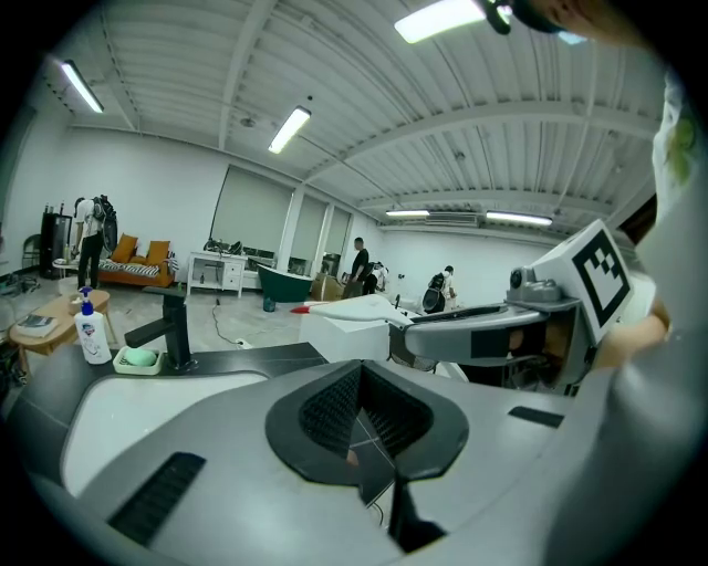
How far is the spot at <374, 161> to the spot at <358, 160> (centimetres)? No need to be exact. Spell it out.
Twenty-eight centimetres

Between the spot at <288, 292> and the spot at <299, 213>, what's the distance (centimetres)? No need to be exact. Spell it out.
One hundred ninety-eight centimetres

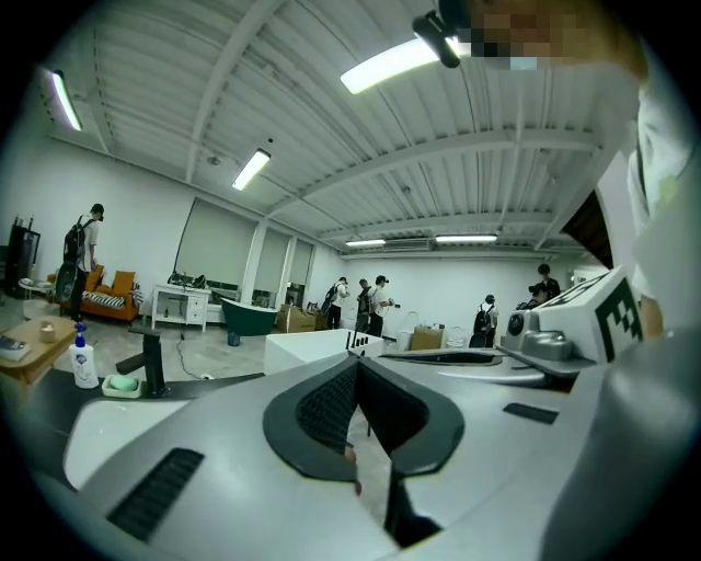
How far is the spot at <269, 332> to the spot at <477, 289> (centimetres)? No need to be exact. Spell it out.
Four hundred ninety-two centimetres

Between the spot at <395, 259> and the spot at <207, 224>, what's the distance (centimetres)? No need to be exact. Spell it out.
Four hundred eighty-four centimetres

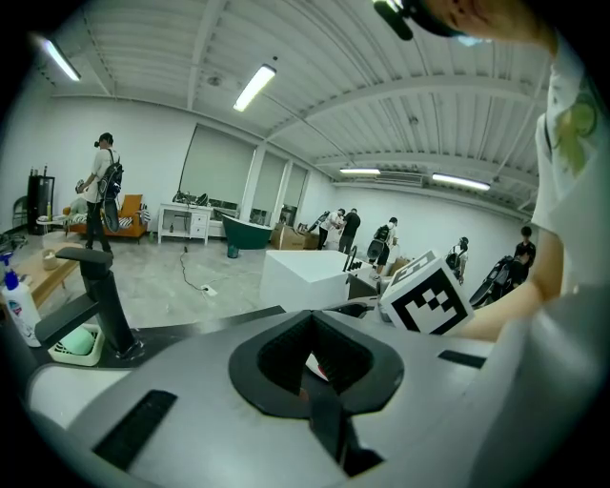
How far is the spot at <342, 141> to the spot at <407, 315> (centimetres)? No need to be exact. Spell it out.
Three hundred sixty-eight centimetres

Between the spot at <322, 156> and the spot at <258, 182>, what's the distance (centimetres)? No need to be exact. Spell it out.
Two hundred one centimetres

